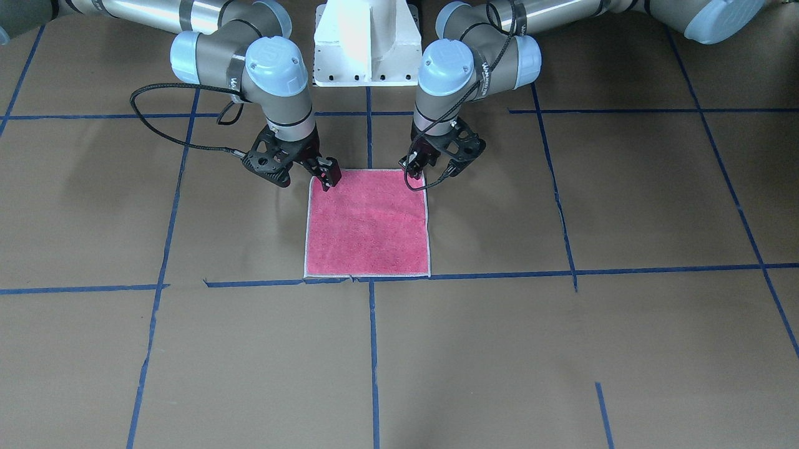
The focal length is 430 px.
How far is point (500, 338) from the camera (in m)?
0.80
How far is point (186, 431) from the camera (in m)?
0.71
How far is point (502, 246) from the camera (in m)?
0.88
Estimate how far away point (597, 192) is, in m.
0.94
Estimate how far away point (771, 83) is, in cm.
109.2
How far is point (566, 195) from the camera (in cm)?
92.8
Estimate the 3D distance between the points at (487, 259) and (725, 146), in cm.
65.2
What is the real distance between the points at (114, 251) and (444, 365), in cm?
66.6
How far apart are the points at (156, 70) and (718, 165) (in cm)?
130.5
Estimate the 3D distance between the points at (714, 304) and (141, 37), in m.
1.41
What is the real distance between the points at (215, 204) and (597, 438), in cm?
82.8
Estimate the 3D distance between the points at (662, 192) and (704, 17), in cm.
37.1
